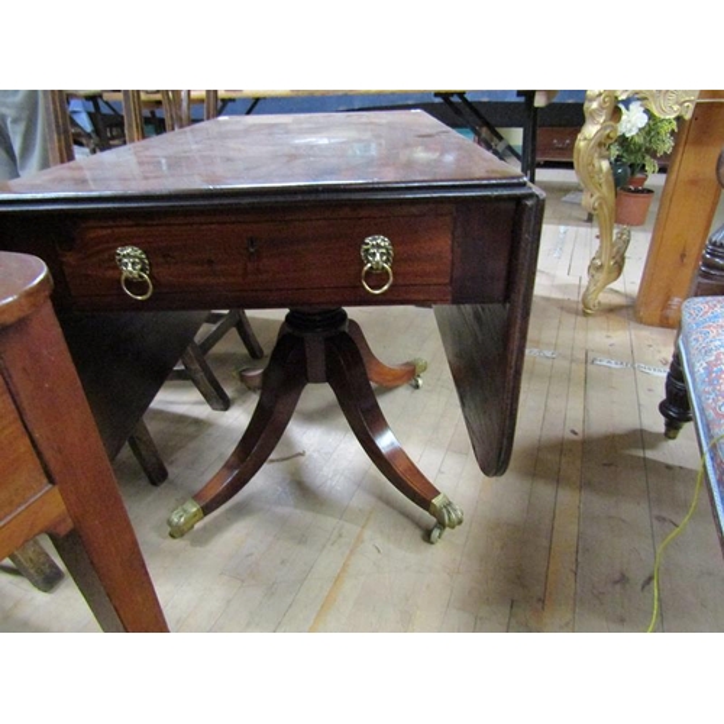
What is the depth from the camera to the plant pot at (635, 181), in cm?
263.3
